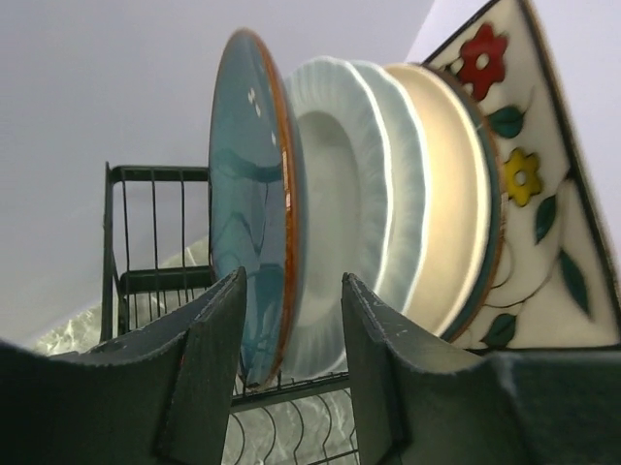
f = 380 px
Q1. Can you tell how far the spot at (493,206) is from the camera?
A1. About 19.7 centimeters from the camera.

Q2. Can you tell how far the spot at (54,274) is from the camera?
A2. About 41.0 centimeters from the camera.

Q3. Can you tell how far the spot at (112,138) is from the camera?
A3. About 35.7 centimeters from the camera.

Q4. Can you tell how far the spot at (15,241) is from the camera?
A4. About 34.8 centimeters from the camera.

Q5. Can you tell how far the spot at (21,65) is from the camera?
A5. About 26.1 centimeters from the camera.

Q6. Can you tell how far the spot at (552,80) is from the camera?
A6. About 19.7 centimeters from the camera.

